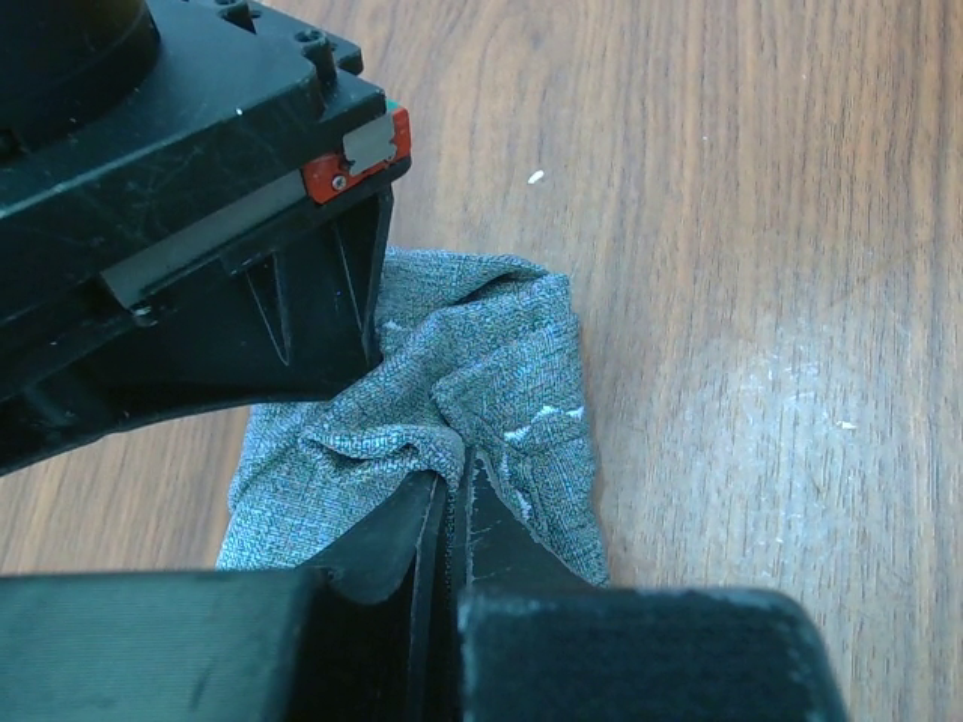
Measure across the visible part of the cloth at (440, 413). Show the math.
True span: about 9.1 cm
Endpoints: (258, 406), (587, 419)
Apparent span = sqrt((587 - 258)^2 + (419 - 406)^2) = 329 px
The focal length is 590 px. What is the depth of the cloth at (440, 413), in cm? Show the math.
Distance = focal length * true span / apparent span = 590 * 9.1 / 329 = 16.3 cm
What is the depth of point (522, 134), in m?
0.19
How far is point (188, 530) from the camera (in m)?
0.18
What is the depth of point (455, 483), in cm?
11.6
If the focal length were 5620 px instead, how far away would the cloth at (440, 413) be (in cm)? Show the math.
Distance = focal length * true span / apparent span = 5620 * 9.1 / 329 = 155.4 cm
